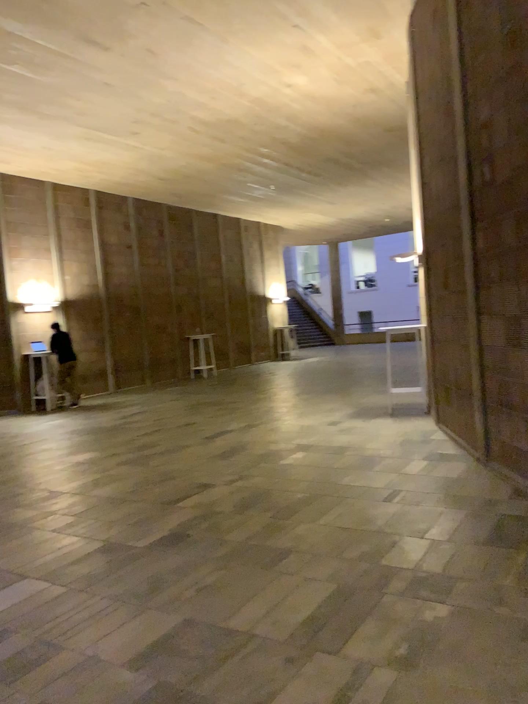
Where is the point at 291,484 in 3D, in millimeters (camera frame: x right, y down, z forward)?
(244, 1187, 4980)

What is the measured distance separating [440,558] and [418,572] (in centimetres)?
22

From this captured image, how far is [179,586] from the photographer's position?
10.6ft

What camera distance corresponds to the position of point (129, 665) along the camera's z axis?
2.52 meters

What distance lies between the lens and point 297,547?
11.9 ft

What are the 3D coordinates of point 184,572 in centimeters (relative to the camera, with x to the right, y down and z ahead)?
(-46, 133, 342)

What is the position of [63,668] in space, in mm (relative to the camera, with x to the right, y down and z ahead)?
(-862, 1400, 2533)

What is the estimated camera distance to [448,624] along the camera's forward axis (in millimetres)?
2621

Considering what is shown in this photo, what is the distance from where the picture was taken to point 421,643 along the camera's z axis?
98.2 inches

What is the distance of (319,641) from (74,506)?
286 cm

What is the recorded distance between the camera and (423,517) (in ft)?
13.0

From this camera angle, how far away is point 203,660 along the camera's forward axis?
8.24 ft

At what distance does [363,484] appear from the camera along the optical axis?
4.82 m

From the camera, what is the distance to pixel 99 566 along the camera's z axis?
358cm
